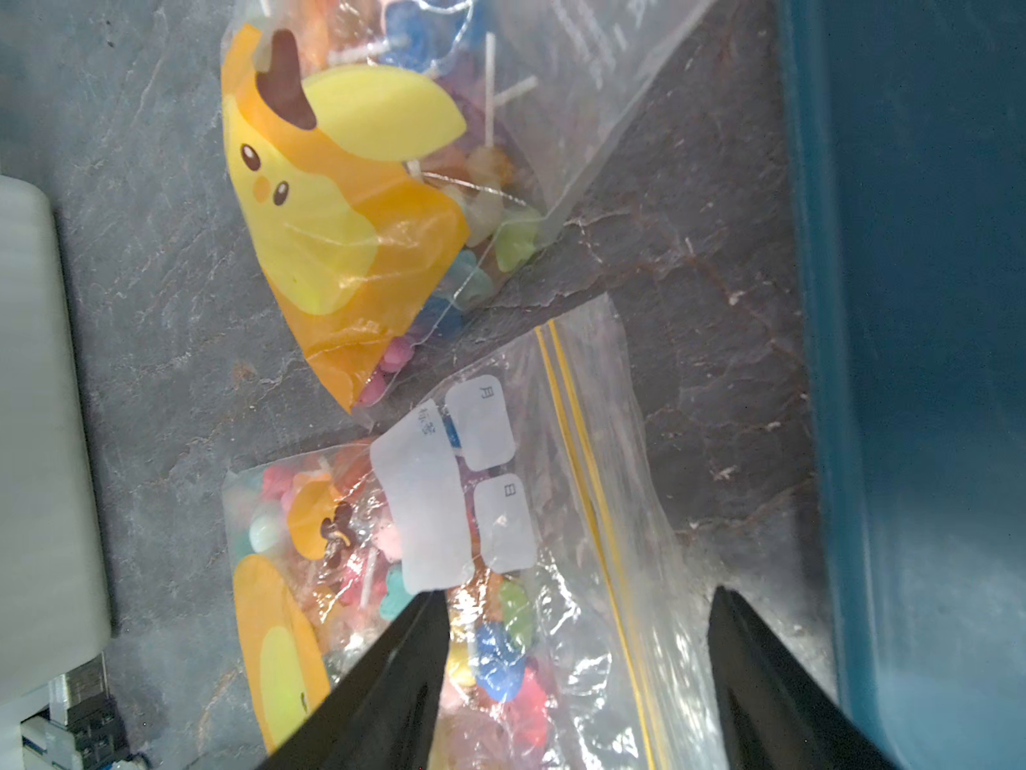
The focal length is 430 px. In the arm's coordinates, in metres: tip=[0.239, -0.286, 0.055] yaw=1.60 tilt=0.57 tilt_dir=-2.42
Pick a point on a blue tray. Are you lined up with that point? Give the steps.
Blue tray: pixel (986, 124)
Where the gripper would land: (625, 539)
Error right in the picture ≈ 0.085 m
Error up in the picture ≈ 0.103 m
Picture right, in the arm's axes = (cos(yaw), sin(yaw)) = (cos(1.60), sin(1.60)) = (-0.029, 1.000)
Picture up, in the arm's axes = (-sin(yaw), cos(yaw)) = (-1.000, -0.029)
Move = error right × picture right + error up × picture up = 0.085 × (-0.029, 1.000) + 0.103 × (-1.000, -0.029) = (-0.105, 0.082) m
Goal = tip + move = (0.239, -0.286) + (-0.105, 0.082) = (0.134, -0.204) m
Length of the move = √((-0.105)² + 0.082²) = 0.133 m
Lined up (within 0.02 m)? 0.133 ≥ 0.02, so no
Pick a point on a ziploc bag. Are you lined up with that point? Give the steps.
Ziploc bag: pixel (499, 504)
Where the gripper would land: (625, 539)
Error right in the picture ≈ -0.042 m
Error up in the picture ≈ 0.007 m
Picture right, in the arm's axes = (cos(yaw), sin(yaw)) = (cos(1.60), sin(1.60)) = (-0.029, 1.000)
Picture up, in the arm's axes = (-sin(yaw), cos(yaw)) = (-1.000, -0.029)
Move = error right × picture right + error up × picture up = -0.042 × (-0.029, 1.000) + 0.007 × (-1.000, -0.029) = (-0.006, -0.042) m
Goal = tip + move = (0.239, -0.286) + (-0.006, -0.042) = (0.233, -0.328) m
Length of the move = √((-0.006)² + (-0.042)²) = 0.042 m
Lined up (within 0.02 m)? 0.042 ≥ 0.02, so no
